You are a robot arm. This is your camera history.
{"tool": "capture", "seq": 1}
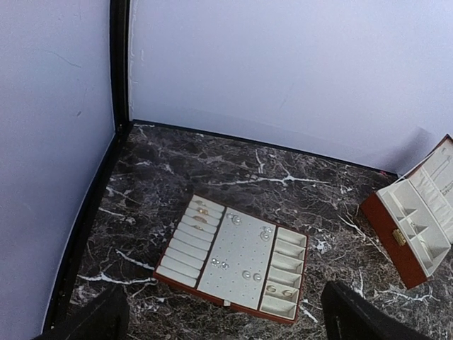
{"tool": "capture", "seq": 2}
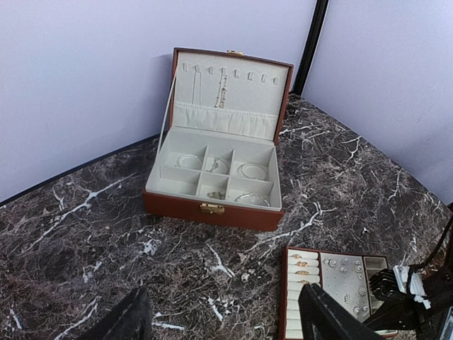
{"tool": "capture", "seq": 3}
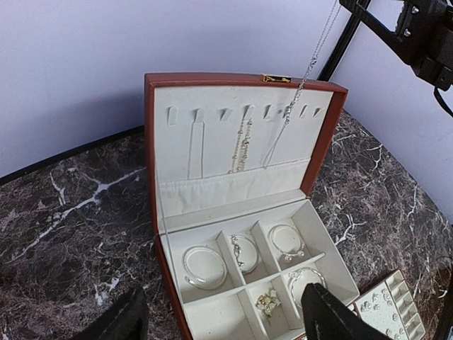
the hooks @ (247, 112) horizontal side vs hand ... right
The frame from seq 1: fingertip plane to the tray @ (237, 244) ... 21.6 cm
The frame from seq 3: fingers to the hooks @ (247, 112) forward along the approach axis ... 17.8 cm
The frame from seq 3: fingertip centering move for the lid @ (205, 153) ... left 1.9 cm, up 0.2 cm
